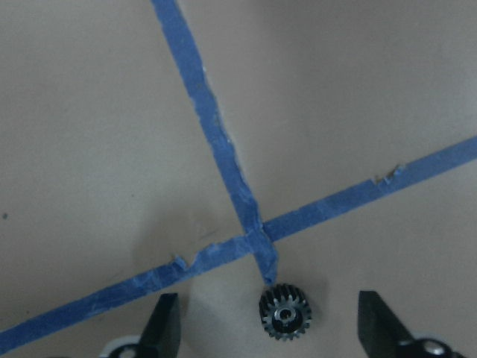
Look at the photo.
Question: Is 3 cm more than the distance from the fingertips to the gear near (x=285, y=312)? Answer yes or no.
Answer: Yes

